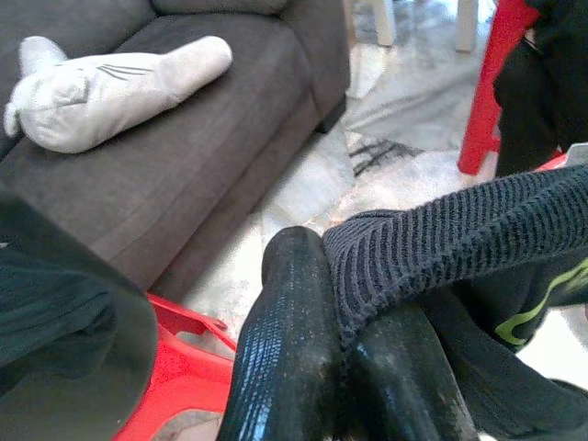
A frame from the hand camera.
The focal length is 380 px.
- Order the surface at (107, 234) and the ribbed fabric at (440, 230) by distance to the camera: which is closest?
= ribbed fabric at (440, 230)
